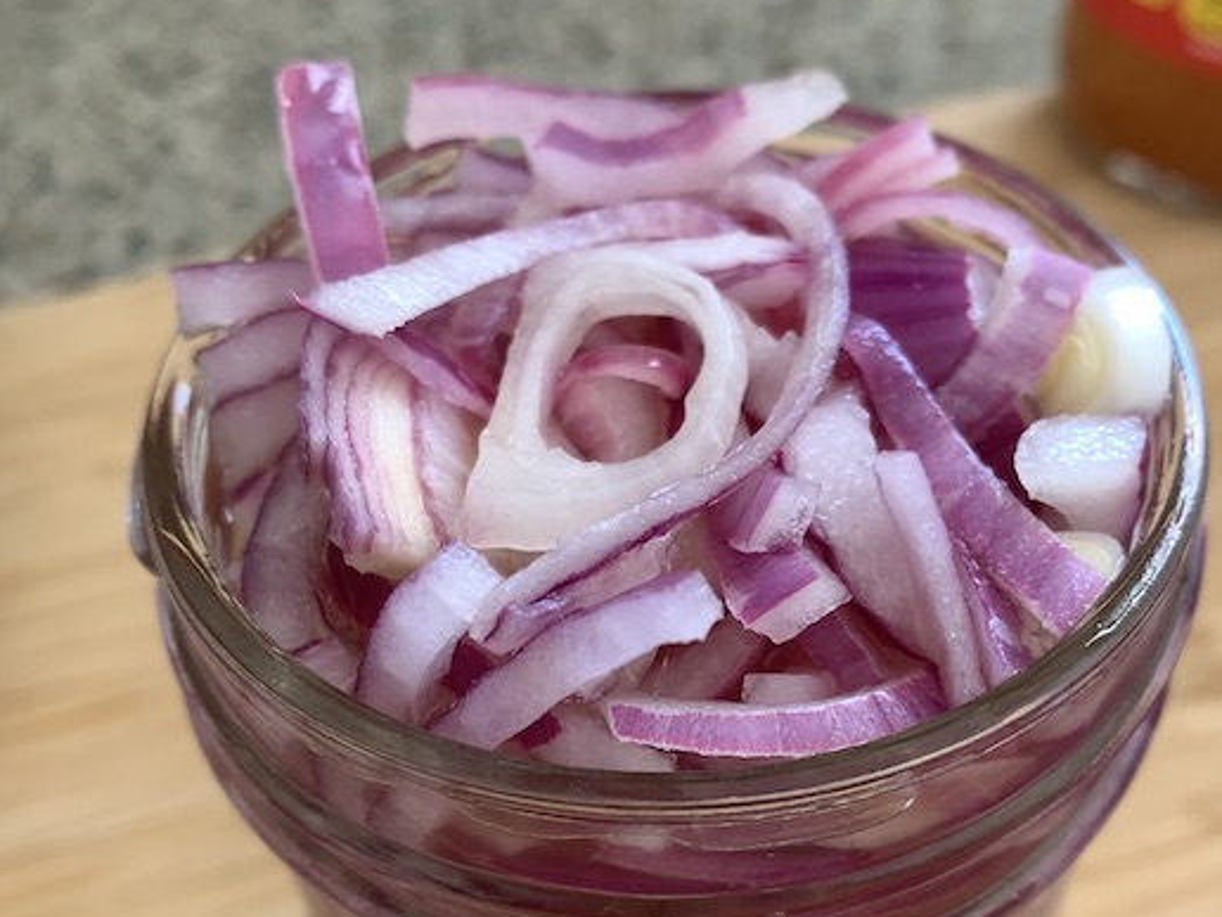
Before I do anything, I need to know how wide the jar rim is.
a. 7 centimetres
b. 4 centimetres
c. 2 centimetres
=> a. 7 centimetres
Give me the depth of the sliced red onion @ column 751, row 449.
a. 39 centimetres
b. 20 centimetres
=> b. 20 centimetres
